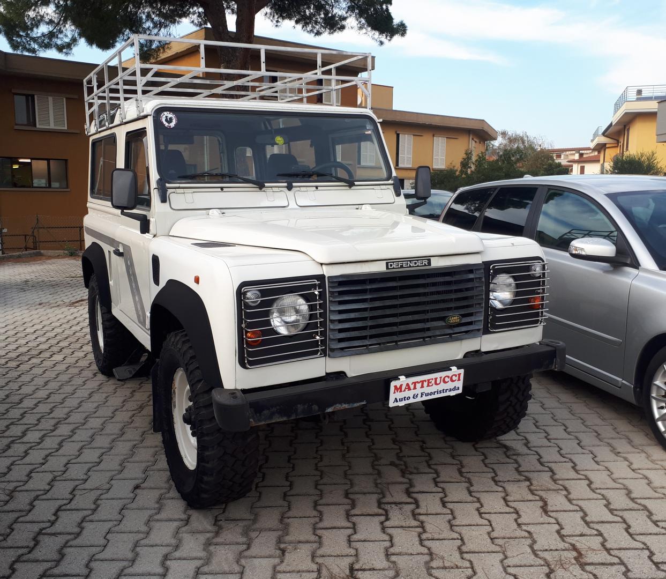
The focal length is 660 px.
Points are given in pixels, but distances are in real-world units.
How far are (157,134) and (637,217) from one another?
3.42 meters

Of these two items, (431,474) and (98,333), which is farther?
(98,333)

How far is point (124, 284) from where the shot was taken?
5.03 meters

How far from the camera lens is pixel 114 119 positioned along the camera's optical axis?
5391 mm

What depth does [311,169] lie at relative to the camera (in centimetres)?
477

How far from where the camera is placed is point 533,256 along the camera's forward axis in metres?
3.71

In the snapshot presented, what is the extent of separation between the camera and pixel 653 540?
10.6 feet

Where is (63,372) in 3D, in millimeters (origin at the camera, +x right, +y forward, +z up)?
(-2613, 6387, -808)

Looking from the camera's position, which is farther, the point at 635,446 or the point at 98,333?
the point at 98,333

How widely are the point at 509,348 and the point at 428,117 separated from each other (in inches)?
1285

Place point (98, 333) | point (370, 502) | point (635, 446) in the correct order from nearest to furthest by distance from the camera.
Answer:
point (370, 502) < point (635, 446) < point (98, 333)

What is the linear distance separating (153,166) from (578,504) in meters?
3.29

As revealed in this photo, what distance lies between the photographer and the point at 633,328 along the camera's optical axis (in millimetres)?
4398

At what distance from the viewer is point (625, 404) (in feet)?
17.0

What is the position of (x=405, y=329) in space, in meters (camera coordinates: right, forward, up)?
(0.37, 3.35, -0.20)

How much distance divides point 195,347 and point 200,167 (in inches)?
66.3

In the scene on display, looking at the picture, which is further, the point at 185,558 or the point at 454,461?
the point at 454,461

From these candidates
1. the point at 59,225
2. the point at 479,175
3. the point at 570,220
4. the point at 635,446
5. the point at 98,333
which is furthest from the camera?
the point at 479,175

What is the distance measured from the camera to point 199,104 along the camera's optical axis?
450 cm

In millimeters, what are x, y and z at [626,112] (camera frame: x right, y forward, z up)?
(15862, 35656, 9584)

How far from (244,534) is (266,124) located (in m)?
2.74

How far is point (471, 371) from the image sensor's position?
3494 millimetres

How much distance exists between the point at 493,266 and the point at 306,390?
4.16 ft
